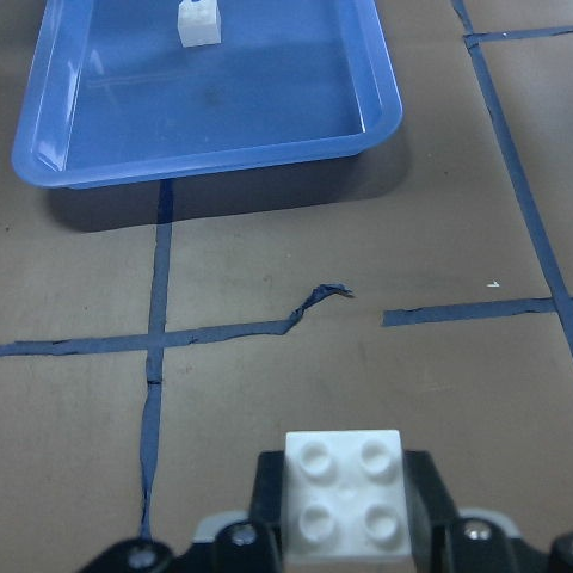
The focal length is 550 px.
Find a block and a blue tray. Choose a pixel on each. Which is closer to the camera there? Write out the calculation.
Block: at (344, 504), depth ≈ 13.7 cm
Blue tray: at (127, 106), depth ≈ 43.6 cm
Depths: 13.7 < 43.6
Answer: block
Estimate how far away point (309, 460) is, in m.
0.144
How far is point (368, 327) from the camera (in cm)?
32.2
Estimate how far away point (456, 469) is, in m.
0.279
